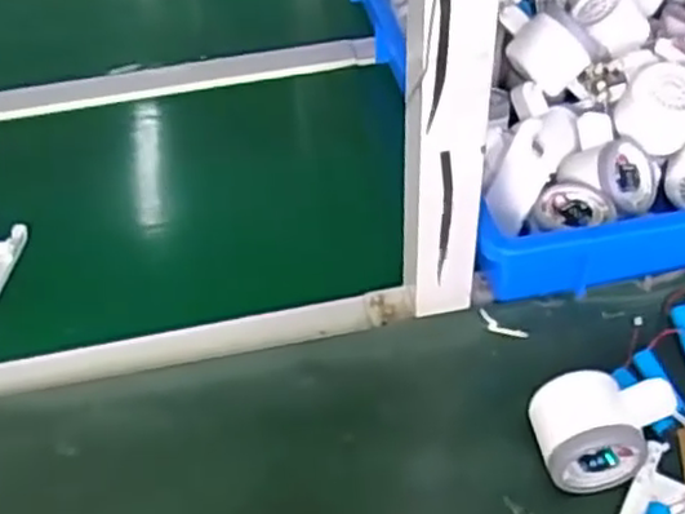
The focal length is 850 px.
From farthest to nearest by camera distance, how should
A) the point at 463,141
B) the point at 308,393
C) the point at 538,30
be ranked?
the point at 538,30 > the point at 308,393 > the point at 463,141

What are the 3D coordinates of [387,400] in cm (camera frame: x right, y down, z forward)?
(3.0, 9.6, 57.1)

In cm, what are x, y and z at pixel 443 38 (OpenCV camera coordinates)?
(5.3, -11.5, 44.9)

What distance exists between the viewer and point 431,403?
0.568 m

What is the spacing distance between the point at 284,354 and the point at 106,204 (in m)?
0.440

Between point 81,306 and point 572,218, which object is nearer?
point 572,218

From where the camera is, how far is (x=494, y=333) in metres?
0.604

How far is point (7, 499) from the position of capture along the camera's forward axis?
0.538 meters

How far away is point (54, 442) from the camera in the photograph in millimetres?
565

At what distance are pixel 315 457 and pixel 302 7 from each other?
33.30 inches

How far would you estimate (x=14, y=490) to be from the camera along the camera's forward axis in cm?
54.2

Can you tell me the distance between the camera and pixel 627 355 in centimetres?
59.7

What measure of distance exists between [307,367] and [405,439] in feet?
0.297

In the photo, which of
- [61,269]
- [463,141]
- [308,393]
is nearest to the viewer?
[463,141]

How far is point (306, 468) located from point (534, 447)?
14.5 cm

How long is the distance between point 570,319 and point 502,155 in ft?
0.437

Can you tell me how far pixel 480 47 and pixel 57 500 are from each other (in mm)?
375

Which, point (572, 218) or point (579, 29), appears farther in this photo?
point (579, 29)

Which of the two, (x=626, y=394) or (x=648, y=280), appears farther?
(x=648, y=280)

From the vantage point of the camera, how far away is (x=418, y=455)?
1.792ft

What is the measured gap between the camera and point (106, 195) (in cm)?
96.6

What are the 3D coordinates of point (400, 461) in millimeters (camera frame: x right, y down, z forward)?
(37, 131, 544)

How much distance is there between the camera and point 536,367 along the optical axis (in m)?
0.581
